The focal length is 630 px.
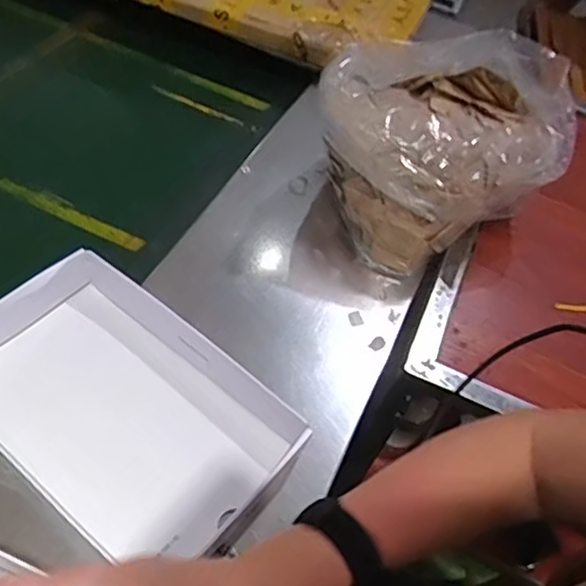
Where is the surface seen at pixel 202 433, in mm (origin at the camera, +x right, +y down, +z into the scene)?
(-84, 130, 580)

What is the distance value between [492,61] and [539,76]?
0.186 feet

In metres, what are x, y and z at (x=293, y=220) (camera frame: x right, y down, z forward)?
(0.001, -0.087, 0.751)

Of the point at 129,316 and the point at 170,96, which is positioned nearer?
the point at 129,316

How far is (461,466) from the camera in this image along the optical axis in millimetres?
396

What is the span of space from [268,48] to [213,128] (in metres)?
0.144

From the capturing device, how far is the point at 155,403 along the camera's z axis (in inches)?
23.47

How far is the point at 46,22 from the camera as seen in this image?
1.034 meters

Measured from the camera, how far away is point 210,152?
3.125 ft

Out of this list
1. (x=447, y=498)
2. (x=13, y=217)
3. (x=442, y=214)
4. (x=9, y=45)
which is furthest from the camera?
(x=9, y=45)

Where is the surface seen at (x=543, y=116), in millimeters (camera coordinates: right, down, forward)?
(280, -197, 705)

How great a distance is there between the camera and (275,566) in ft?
1.143

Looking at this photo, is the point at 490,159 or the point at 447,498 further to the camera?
the point at 490,159

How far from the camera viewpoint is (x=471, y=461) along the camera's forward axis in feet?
1.303

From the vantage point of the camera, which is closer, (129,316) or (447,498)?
(447,498)

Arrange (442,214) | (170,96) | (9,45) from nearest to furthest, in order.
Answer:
(442,214) → (170,96) → (9,45)

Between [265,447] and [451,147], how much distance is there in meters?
0.350

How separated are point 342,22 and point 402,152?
0.393 m

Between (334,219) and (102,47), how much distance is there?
512 millimetres

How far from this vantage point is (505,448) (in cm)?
39.8

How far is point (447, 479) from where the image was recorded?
39.0 cm

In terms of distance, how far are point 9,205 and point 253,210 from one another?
29.6 centimetres

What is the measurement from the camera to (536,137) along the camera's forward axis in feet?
2.229
